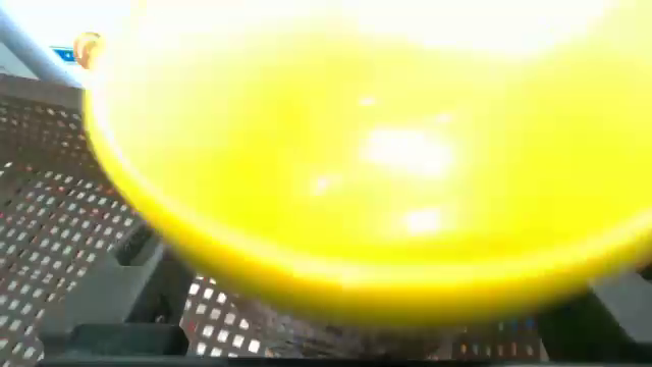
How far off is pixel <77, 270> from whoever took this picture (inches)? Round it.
10in
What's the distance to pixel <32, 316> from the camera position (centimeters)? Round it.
23cm
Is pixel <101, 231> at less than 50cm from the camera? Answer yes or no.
Yes
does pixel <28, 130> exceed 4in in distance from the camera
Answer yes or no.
Yes
